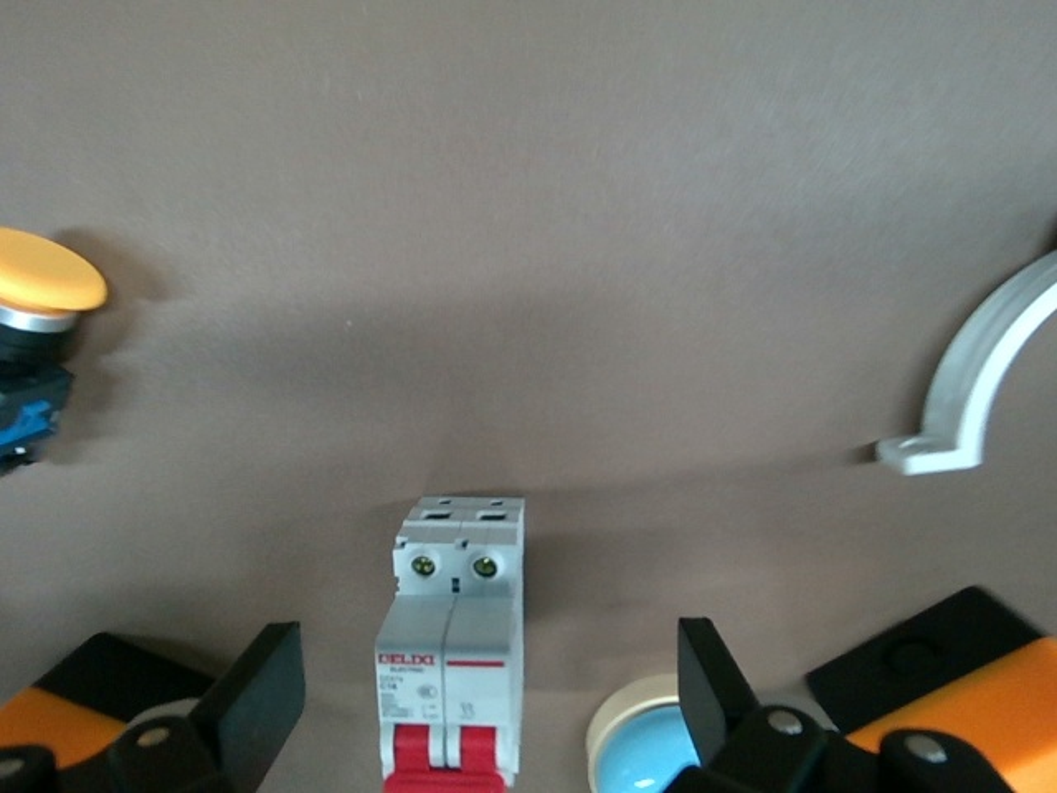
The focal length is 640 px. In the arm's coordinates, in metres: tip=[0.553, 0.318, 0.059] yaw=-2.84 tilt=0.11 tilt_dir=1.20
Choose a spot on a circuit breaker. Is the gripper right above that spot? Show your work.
Circuit breaker: pixel (450, 663)
Spot straight below the gripper: (493, 616)
Error right in the image ≈ -0.011 m
Error up in the image ≈ -0.008 m
Image right, in the arm's axes = (cos(yaw), sin(yaw)) = (cos(-2.84), sin(-2.84)) = (-0.955, -0.297)
Image up, in the arm's axes = (-sin(yaw), cos(yaw)) = (0.297, -0.955)
Move = error right × image right + error up × image up = -0.011 × (-0.955, -0.297) + (-0.008) × (0.297, -0.955) = (0.008, 0.011) m
New position = tip + move = (0.553, 0.318) + (0.008, 0.011) = (0.561, 0.329) m
Length of the move = √(0.008² + 0.011²) = 0.014 m
Lined up (within 0.02 m)? 0.014 < 0.02, so yes
